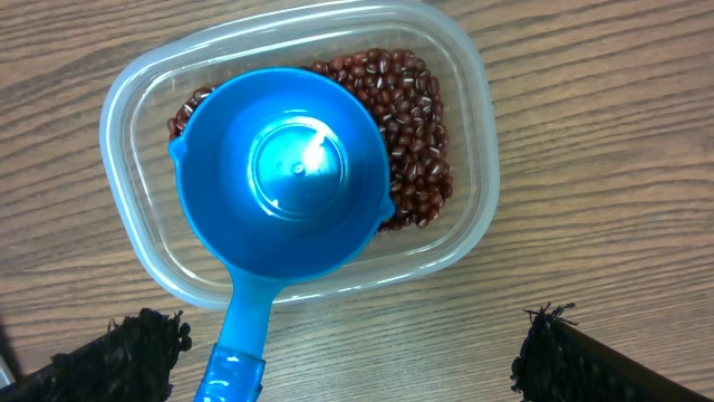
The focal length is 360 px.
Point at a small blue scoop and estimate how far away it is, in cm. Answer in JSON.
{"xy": [279, 154], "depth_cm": 18.1}
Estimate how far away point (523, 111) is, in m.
0.21
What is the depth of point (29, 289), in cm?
23.5
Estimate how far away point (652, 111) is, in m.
0.22
